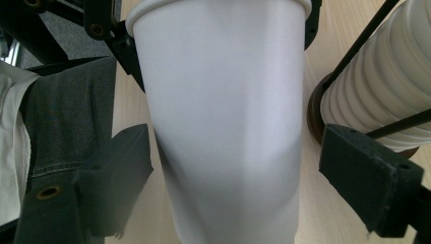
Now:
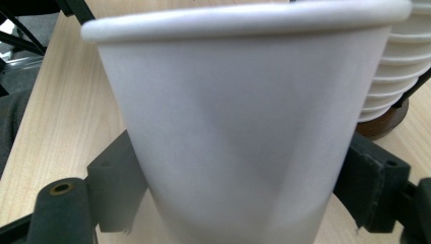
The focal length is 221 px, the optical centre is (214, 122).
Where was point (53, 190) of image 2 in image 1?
on the gripper
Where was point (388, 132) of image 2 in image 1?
hidden
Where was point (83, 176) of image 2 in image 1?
hidden
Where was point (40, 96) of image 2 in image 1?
[123, 90]
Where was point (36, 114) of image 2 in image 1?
[123, 108]
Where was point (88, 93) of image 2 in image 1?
hidden
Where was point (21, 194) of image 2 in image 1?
hidden
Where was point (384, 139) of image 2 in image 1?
hidden
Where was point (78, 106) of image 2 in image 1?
hidden
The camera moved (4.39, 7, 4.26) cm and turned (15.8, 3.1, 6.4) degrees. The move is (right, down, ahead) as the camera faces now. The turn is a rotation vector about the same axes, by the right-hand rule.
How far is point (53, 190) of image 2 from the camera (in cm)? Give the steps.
Same point in image 1: it moves with the camera, so can't triangulate
Depth ≈ 6.0 cm
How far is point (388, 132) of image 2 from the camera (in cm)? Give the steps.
Same point in image 1: hidden, so can't triangulate
Depth ≈ 16.1 cm
